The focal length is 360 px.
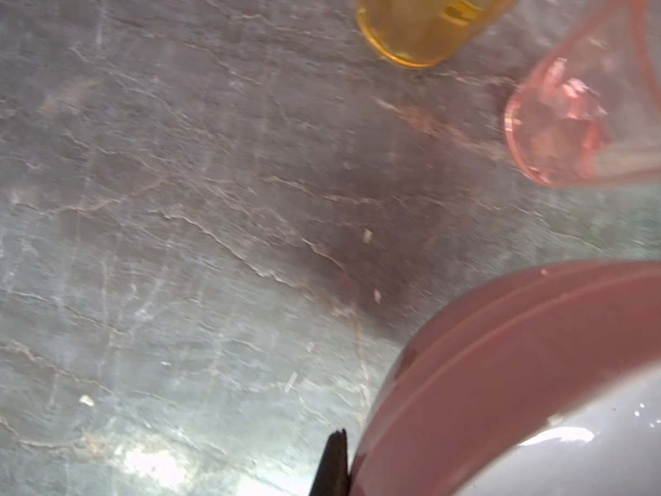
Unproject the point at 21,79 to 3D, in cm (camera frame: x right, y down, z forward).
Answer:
(-13.5, -6.9, 17.2)

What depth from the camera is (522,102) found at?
0.627 feet

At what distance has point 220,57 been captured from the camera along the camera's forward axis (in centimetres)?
18.2

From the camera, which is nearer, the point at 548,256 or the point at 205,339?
the point at 205,339

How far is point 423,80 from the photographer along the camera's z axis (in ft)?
0.633

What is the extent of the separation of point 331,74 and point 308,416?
0.525 ft

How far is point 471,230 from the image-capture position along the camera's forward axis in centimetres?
19.3

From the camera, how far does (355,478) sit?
0.241 ft

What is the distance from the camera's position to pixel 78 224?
0.567ft

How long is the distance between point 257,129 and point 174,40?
0.054 meters

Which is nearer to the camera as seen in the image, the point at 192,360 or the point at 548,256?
the point at 192,360

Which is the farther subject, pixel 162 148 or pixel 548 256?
pixel 548 256

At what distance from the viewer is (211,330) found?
17.8cm

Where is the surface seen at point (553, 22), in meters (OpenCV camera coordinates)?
(0.132, -0.124, 0.203)

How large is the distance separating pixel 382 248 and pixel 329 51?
0.099 metres

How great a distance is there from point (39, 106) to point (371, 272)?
16.6 centimetres

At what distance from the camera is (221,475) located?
0.176m

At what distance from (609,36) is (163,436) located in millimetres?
241

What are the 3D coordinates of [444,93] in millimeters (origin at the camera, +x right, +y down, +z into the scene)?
(62, -79, 194)

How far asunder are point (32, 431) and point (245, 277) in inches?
4.18

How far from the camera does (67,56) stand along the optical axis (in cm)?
17.5
